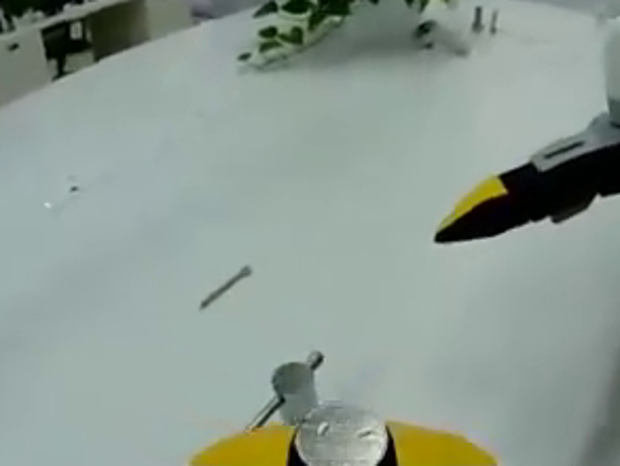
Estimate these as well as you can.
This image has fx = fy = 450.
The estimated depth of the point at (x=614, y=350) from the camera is 0.26m.
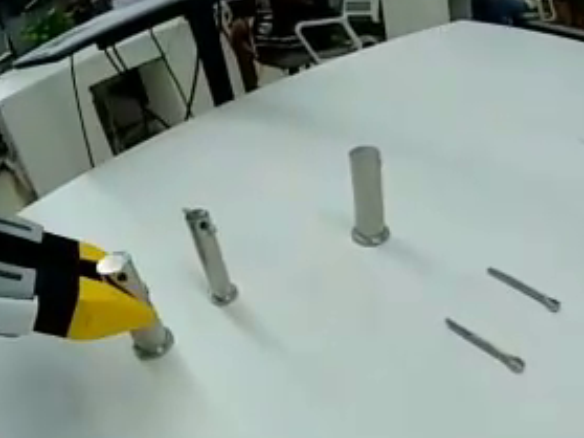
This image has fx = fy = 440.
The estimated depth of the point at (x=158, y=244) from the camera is 0.35m.
